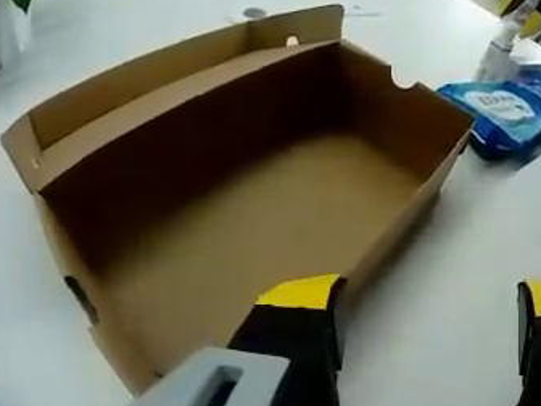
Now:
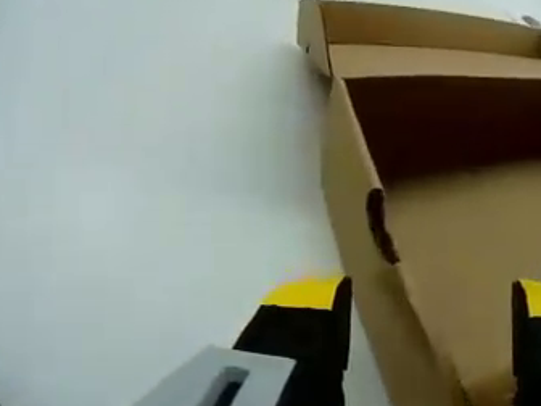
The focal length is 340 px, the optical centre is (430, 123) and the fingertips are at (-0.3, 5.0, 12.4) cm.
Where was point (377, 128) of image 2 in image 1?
[89, 208]
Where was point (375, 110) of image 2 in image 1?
[86, 192]
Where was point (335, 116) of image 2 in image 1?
[46, 224]
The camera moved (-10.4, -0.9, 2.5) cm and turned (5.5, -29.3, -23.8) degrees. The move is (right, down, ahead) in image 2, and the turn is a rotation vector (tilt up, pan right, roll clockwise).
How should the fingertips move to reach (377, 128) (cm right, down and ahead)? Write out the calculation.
Match in image 1: (89, 208)
Lens distortion: too large to triangulate
Depth by eye ≈ 17.9 cm
Right of the camera = (x − centre x) × depth / focal length = (377 − 430) × 17.9 / 340 = -2.8 cm
Down from the camera = (y − centre y) × depth / focal length = (128 − 123) × 17.9 / 340 = 0.3 cm
Offset = (right, down, depth) − fingertips = (-2.8, 0.3, 17.9) − (-0.3, 5.0, 12.4) = (-2.5, -4.7, 5.5) cm
Is that point where the fingertips would close? no
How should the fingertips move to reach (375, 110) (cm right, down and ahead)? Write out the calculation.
Match in image 1: (86, 192)
Lens distortion: too large to triangulate
Depth by eye ≈ 16.9 cm
Right of the camera = (x − centre x) × depth / focal length = (375 − 430) × 16.9 / 340 = -2.7 cm
Down from the camera = (y − centre y) × depth / focal length = (110 − 123) × 16.9 / 340 = -0.6 cm
Offset = (right, down, depth) − fingertips = (-2.7, -0.6, 16.9) − (-0.3, 5.0, 12.4) = (-2.4, -5.6, 4.5) cm
Is that point where the fingertips would close? no
